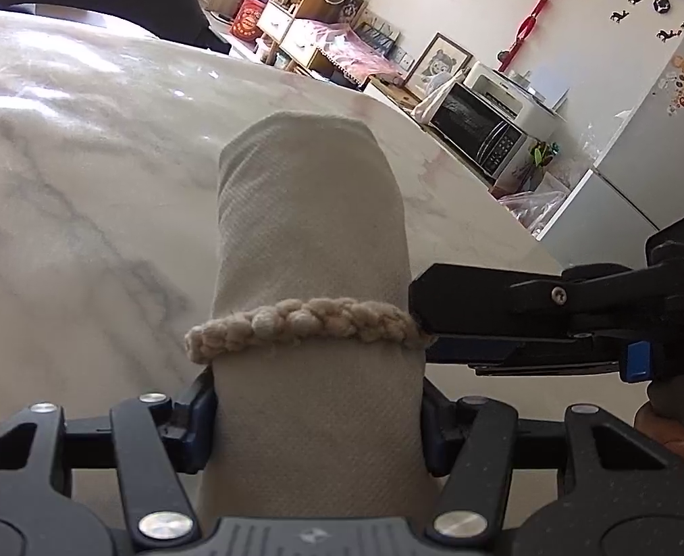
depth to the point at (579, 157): 217.8 centimeters
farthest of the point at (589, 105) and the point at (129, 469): the point at (589, 105)
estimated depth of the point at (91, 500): 11.3 centimeters
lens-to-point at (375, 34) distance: 299.4 centimeters
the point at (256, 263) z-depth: 12.7 centimeters
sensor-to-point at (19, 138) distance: 20.5 centimeters
